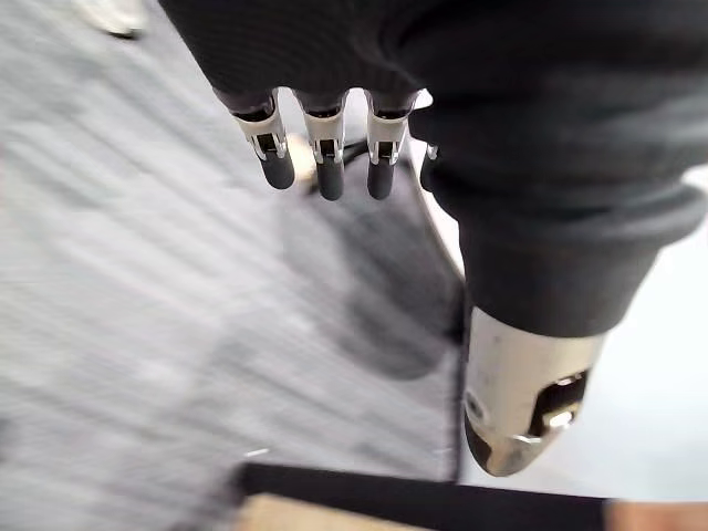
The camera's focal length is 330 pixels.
Which is closer to the camera if you compare pixel [70, 180] and pixel [501, 354]?
=> Depth-wise, of pixel [70, 180] and pixel [501, 354], the nearer is pixel [501, 354].
I'm wondering how far pixel [335, 54] is from pixel [115, 107].
=> Going straight from pixel [115, 107] to pixel [335, 54] covers 0.850 meters.
Of pixel [553, 292] and pixel [115, 107], which lies nearer to the camera?
=> Depth-wise, of pixel [553, 292] and pixel [115, 107], the nearer is pixel [553, 292].
How far from the camera would you say pixel [335, 54] is?
=> Looking through the camera, pixel [335, 54] is about 0.073 meters away.
